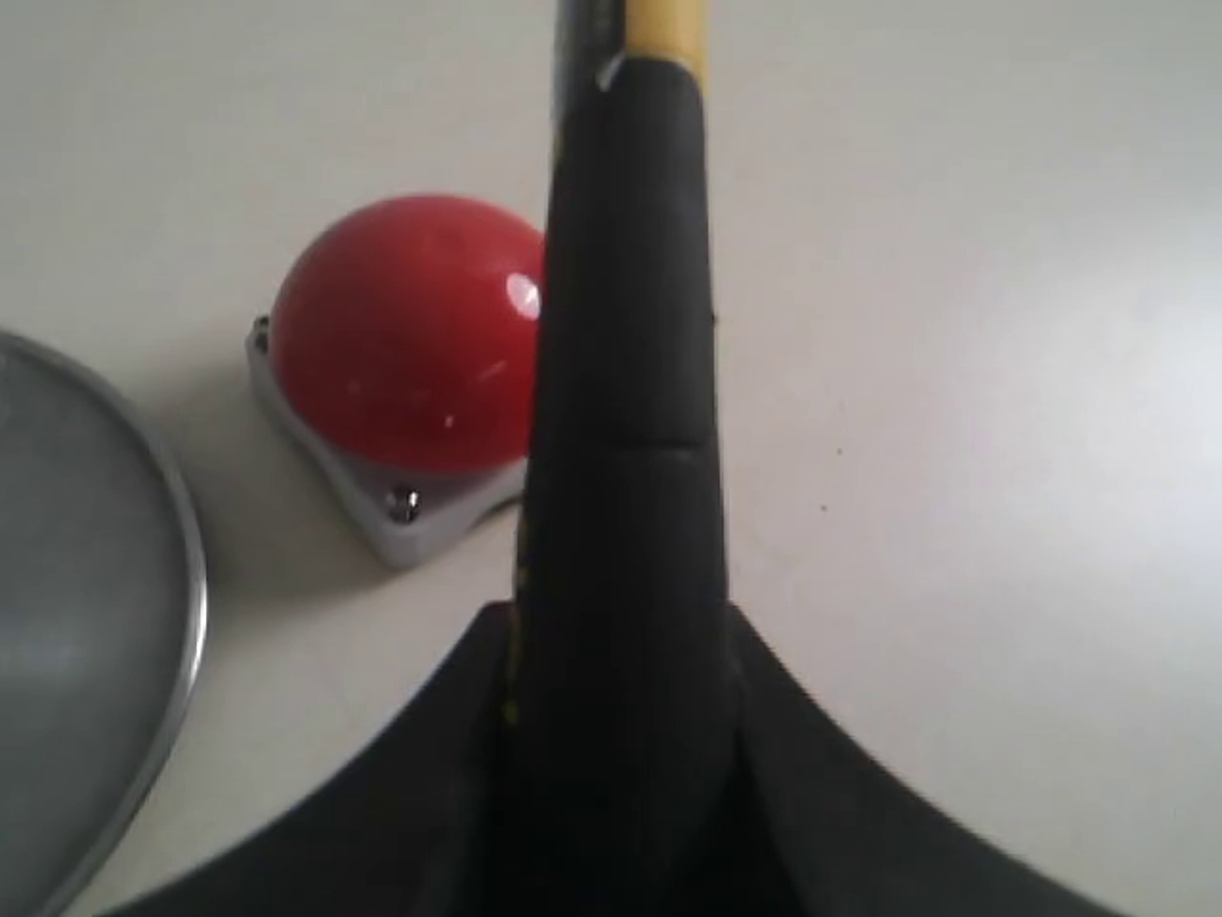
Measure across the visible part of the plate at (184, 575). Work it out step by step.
Actual span ≈ 12.8 cm
Edge pixels: (103, 383), (103, 864)
Span in pixels = 864 - 383 = 481 px
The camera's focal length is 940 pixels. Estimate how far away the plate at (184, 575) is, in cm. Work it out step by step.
Depth = focal length × actual span / span in pixels = 940 × 12.8 / 481 = 25.0 cm
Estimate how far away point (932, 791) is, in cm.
25.6
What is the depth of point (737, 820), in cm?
7.1
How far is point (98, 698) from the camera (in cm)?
23.1
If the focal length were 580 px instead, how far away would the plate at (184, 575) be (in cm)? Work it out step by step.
Depth = focal length × actual span / span in pixels = 580 × 12.8 / 481 = 15.4 cm
